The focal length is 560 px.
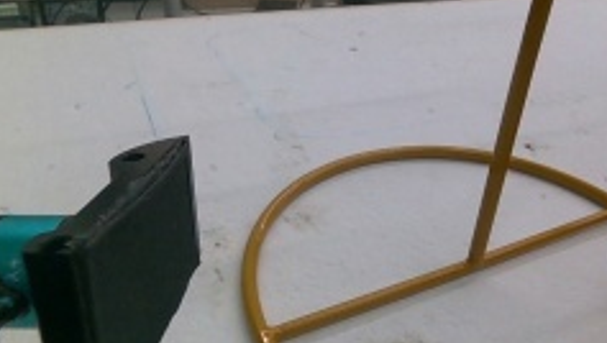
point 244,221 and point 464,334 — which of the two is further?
point 244,221

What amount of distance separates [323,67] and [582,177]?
18.1cm

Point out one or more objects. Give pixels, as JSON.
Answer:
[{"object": "orange wire stand", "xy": [534, 29]}]

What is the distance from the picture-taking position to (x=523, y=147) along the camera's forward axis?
275 millimetres

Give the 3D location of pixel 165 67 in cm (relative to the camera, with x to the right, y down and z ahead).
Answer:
(-8.8, -6.7, 36.3)

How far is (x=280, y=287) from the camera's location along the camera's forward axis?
18.7 centimetres

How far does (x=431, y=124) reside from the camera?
299 millimetres

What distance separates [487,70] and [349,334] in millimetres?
261

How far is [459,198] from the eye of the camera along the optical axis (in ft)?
0.77

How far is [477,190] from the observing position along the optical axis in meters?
0.24

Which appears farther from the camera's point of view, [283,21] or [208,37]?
[283,21]

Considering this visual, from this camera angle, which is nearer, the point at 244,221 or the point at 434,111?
the point at 244,221

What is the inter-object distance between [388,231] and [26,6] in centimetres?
165.8

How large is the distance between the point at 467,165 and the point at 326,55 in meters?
0.17

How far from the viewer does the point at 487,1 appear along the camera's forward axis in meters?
0.55

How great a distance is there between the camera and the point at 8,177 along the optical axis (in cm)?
24.4

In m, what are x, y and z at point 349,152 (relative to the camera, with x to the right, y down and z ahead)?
(0.023, -0.009, 0.269)

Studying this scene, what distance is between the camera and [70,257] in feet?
0.22
